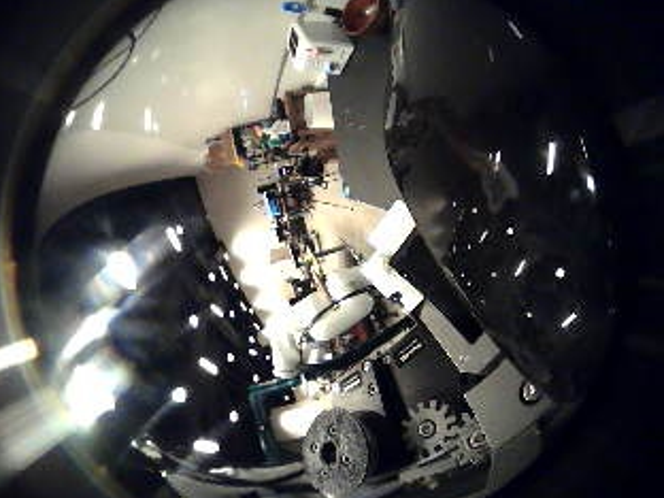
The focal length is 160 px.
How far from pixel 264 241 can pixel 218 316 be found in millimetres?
2964

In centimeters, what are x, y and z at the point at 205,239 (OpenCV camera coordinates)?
(-420.1, -30.0, 447.9)

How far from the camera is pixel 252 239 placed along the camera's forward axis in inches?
216.07

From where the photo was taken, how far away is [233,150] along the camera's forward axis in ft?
5.422

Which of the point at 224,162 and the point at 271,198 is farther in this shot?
the point at 271,198

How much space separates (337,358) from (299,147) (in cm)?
174.1

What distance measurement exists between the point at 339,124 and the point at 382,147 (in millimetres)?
309

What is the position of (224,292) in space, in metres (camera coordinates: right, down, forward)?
(-3.654, 1.504, 4.767)

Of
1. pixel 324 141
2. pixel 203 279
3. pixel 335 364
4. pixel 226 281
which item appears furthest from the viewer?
pixel 226 281

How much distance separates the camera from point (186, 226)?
3583 mm

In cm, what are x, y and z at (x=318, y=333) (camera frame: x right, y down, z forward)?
(-3.7, 23.0, 41.2)

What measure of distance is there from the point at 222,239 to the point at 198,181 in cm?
226.6

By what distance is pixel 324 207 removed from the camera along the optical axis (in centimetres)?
352.8

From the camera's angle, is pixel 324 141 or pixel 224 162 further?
pixel 224 162

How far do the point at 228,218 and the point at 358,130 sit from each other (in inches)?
232.18

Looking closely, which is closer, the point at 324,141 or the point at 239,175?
the point at 324,141

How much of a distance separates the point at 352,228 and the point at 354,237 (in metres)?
0.145

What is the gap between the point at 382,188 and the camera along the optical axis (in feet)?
1.703

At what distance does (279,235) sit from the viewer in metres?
5.609

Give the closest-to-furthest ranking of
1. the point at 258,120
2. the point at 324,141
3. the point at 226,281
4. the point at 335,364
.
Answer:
1. the point at 335,364
2. the point at 324,141
3. the point at 258,120
4. the point at 226,281

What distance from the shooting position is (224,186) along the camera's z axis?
4602 mm

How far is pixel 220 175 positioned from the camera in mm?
4434

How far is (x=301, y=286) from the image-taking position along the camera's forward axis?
103.19 inches
